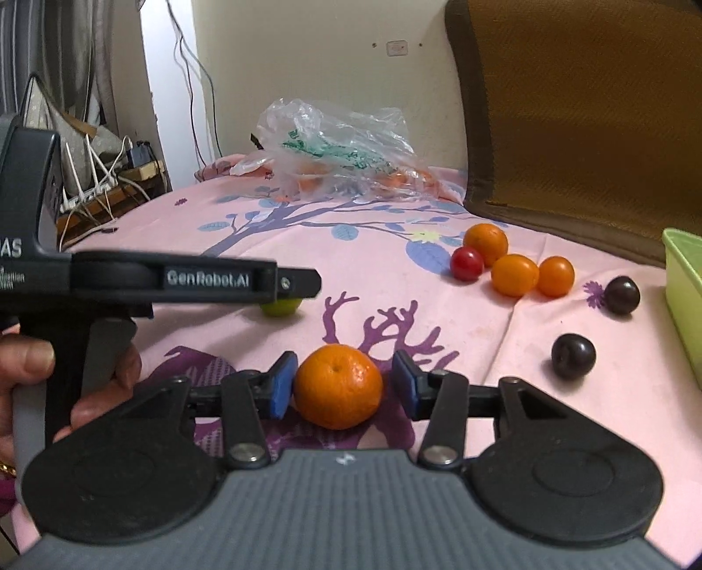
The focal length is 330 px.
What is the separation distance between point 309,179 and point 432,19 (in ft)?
0.951

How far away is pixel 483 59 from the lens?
0.308 m

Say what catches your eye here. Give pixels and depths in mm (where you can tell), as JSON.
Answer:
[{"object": "green fruit", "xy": [281, 307]}, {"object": "router", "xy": [96, 175], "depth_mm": 630}, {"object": "orange mandarin", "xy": [338, 386], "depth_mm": 114}]

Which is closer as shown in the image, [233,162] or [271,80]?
[271,80]

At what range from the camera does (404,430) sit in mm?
134

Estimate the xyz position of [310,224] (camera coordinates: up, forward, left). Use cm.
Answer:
(6.3, 34.8, 3.6)

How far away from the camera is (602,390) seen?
0.413 ft

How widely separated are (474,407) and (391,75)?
471 millimetres

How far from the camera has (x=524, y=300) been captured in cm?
19.5

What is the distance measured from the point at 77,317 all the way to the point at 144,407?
0.222 feet

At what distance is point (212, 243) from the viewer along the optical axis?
33.9cm

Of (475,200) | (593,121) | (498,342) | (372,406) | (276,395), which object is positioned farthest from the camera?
(475,200)

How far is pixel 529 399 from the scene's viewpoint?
7.9cm

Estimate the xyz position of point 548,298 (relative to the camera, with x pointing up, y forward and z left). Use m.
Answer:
(-0.011, 0.195, -0.142)

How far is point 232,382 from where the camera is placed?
0.087 metres

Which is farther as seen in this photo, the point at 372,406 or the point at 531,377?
the point at 531,377

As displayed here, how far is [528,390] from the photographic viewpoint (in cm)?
8.1

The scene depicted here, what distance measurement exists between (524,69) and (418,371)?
0.380m
